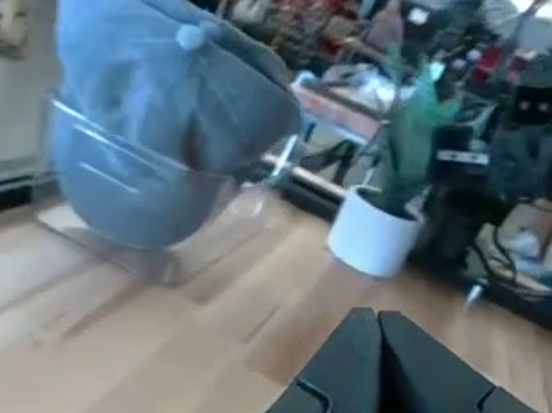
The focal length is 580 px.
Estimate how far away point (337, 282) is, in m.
0.643
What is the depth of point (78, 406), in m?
0.342
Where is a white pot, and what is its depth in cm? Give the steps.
Pixel: (371, 234)
Edges: (334, 217), (407, 253)
Apparent size = sqrt((407 - 334)^2 + (253 - 217)^2) = 81 px
Physical size ≈ 9.8 cm
Distance from the camera = focal length * physical size / apparent size = 580 * 9.8 / 81 = 70.2 cm
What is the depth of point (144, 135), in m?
0.410
